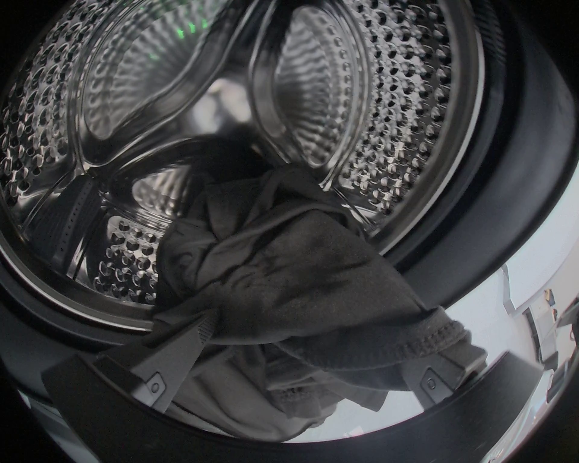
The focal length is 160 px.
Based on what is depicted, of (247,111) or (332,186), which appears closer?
(247,111)

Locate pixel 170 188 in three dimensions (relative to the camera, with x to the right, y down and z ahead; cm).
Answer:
(-20.9, -7.4, 23.1)

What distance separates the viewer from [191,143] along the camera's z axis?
0.184m

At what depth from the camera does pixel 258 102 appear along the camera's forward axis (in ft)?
0.591

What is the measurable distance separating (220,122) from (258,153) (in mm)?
76

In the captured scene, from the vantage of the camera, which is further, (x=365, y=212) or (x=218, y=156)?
(x=365, y=212)

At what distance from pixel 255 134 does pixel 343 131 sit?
184 millimetres

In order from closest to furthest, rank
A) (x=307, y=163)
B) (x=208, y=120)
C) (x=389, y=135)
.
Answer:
(x=208, y=120) → (x=389, y=135) → (x=307, y=163)

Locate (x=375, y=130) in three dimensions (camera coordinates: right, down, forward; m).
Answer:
(0.157, -0.181, 0.232)

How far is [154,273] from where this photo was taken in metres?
0.202

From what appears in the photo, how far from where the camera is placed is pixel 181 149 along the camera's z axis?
0.603 ft

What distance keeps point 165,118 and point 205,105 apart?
56 mm

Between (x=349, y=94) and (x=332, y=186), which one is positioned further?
(x=332, y=186)

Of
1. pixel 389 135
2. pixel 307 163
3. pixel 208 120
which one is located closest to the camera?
pixel 208 120

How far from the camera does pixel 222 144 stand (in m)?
0.204

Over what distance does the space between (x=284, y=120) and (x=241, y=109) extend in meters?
0.070

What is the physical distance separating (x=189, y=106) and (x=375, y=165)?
30.0 cm

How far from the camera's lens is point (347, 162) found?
29.9cm

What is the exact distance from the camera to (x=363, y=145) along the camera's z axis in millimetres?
261

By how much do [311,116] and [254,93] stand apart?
0.110m

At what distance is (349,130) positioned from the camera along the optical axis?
273mm

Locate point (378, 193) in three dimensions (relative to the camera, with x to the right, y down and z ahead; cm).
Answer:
(15.4, -6.4, 24.5)

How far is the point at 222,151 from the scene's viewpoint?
211 millimetres
